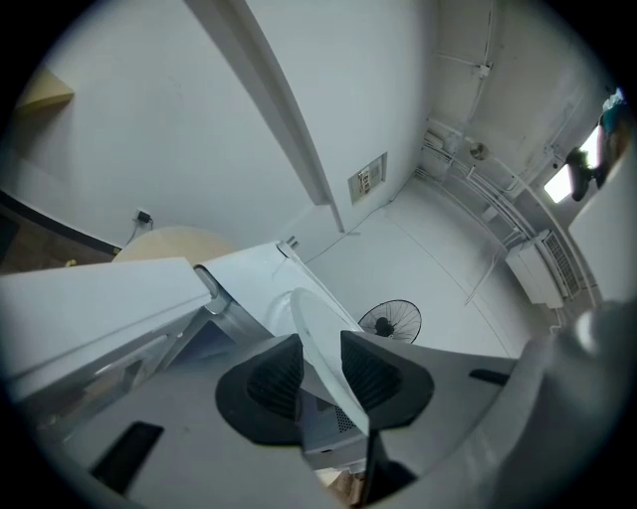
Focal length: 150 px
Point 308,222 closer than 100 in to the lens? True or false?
True

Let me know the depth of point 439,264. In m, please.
Roughly 1.607 m

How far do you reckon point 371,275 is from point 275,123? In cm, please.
Roughly 174.9 cm

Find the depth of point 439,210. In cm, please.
Roughly 177.3 cm

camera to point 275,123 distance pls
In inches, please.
Roughly 27.3 in

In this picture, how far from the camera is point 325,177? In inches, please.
Roughly 43.4 in

